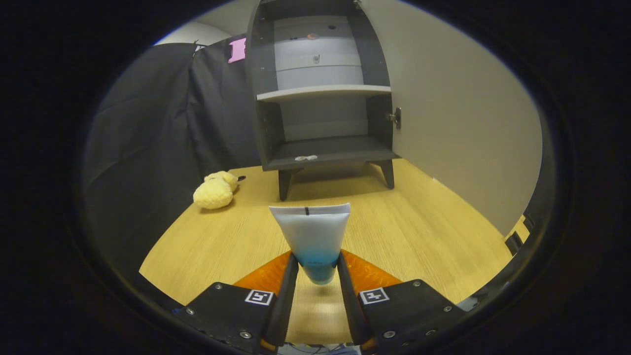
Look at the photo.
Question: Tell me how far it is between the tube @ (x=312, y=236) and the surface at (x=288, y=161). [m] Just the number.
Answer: 0.301

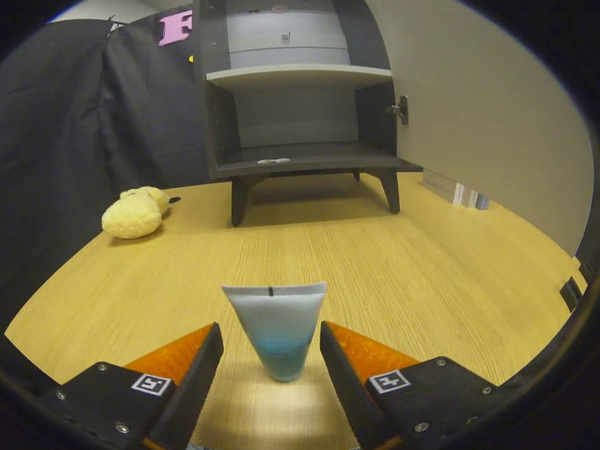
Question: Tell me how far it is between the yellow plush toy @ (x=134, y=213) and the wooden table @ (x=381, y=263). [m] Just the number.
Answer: 0.427

